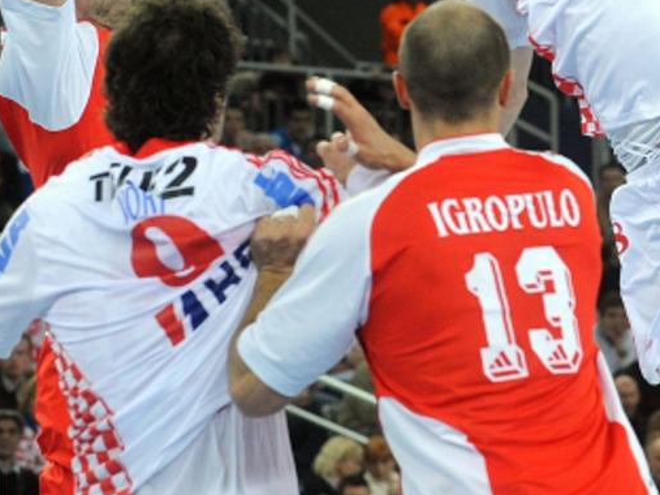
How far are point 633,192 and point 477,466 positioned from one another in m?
2.00

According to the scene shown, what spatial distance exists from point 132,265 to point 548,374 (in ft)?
3.08

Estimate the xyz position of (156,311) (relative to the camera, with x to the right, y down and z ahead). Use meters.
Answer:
(-0.38, 0.14, 5.47)

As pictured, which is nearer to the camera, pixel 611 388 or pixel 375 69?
pixel 611 388

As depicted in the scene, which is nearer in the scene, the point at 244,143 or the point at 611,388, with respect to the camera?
the point at 611,388

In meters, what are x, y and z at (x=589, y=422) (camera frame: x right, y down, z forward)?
(0.56, 0.38, 5.36)

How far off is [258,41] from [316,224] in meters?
15.2

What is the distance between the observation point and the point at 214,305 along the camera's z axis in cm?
547

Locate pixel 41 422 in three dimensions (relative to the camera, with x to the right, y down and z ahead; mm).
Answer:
(-717, 435, 6270)

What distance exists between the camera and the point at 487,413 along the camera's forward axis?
5286 millimetres

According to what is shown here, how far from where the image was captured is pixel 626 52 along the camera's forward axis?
22.7 feet

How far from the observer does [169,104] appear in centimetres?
555

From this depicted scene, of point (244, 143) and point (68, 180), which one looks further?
point (244, 143)

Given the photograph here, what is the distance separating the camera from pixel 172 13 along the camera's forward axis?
5.50 meters

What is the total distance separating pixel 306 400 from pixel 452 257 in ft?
34.1

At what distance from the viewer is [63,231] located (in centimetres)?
553

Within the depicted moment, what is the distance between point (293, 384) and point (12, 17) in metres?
1.55

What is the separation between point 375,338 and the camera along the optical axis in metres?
5.38

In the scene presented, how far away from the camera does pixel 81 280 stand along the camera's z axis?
5.51 metres

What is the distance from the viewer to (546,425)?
17.4 feet

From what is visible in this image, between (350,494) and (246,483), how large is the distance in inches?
320
